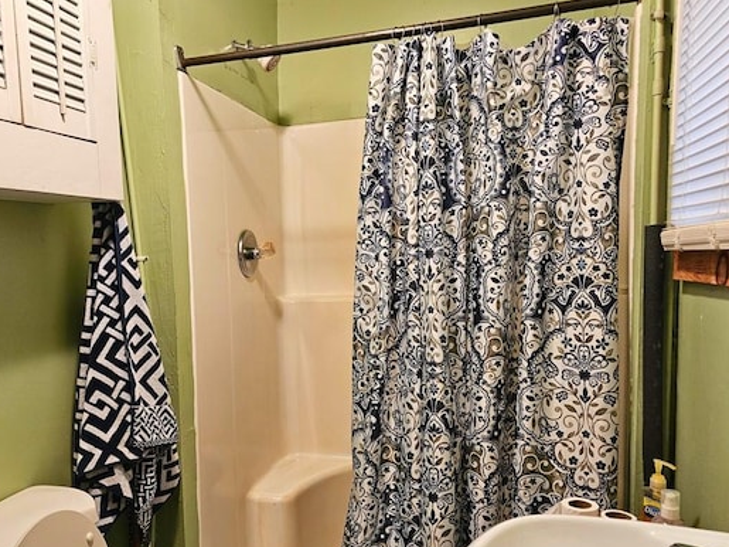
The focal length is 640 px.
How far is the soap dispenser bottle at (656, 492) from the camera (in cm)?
129.8
